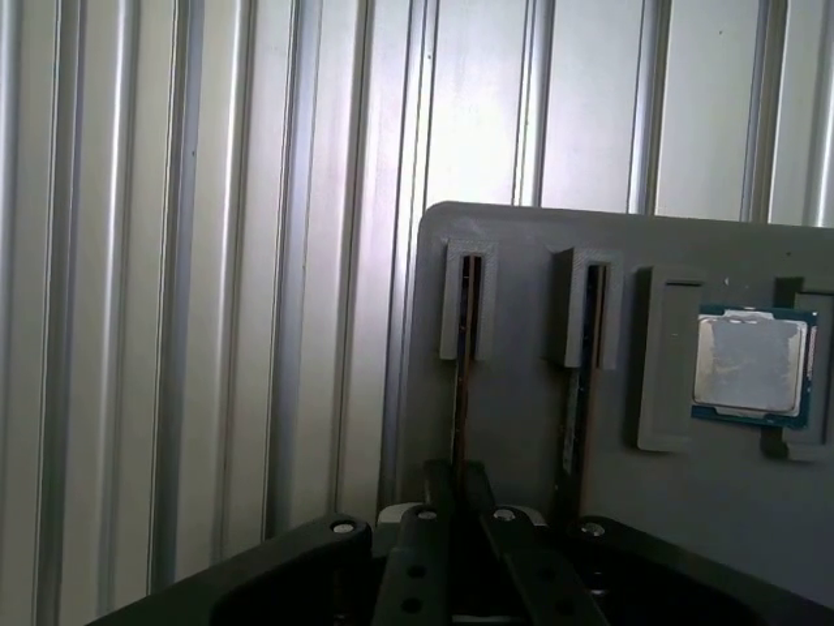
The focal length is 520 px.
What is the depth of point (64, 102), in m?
0.174
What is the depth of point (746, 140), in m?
0.172
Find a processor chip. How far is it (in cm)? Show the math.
Location: (753, 365)
Endpoints: (747, 421), (759, 309)
Span in pixels = √((759 − 747)² + (421 − 309)²) = 113 px
Actual span ≈ 3.5 cm
Depth = focal length × actual span ÷ span in pixels = 520 × 3.5 ÷ 113 = 16.1 cm
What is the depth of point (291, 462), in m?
0.177
